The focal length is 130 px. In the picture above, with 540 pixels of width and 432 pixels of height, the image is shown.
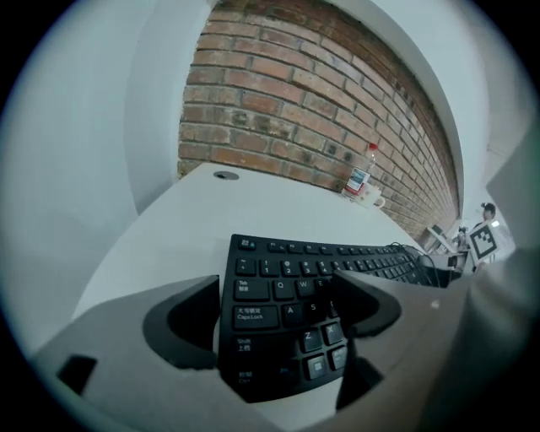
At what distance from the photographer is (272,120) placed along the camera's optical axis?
1.063 ft

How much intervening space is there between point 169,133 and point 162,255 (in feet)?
1.199

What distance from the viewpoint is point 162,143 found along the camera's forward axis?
0.250 metres

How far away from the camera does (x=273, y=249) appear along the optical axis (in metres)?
0.114

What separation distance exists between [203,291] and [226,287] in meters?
0.020

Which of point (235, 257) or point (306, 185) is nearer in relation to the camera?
point (235, 257)

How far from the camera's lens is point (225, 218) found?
173 millimetres

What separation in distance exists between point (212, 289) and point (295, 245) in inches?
3.26

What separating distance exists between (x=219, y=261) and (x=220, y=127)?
37.4cm

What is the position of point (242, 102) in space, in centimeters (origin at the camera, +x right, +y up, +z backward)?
(-8.6, 31.8, -28.3)

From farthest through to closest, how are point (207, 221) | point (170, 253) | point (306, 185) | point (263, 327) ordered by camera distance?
1. point (306, 185)
2. point (207, 221)
3. point (170, 253)
4. point (263, 327)

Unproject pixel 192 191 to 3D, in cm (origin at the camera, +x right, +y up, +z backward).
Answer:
(-14.5, 4.3, -20.5)

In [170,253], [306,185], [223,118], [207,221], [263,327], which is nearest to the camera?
[263,327]

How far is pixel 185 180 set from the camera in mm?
234

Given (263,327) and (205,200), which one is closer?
(263,327)

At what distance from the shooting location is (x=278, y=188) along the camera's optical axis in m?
0.330

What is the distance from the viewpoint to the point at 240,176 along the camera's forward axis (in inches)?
12.94

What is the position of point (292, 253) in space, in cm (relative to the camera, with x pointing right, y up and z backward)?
(1.8, -3.6, -11.7)

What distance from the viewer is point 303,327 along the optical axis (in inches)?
2.94

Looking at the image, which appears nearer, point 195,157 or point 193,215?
point 193,215

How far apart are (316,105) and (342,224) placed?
0.364m

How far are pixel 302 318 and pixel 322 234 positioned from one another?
6.03 inches

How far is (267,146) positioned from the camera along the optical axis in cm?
36.6
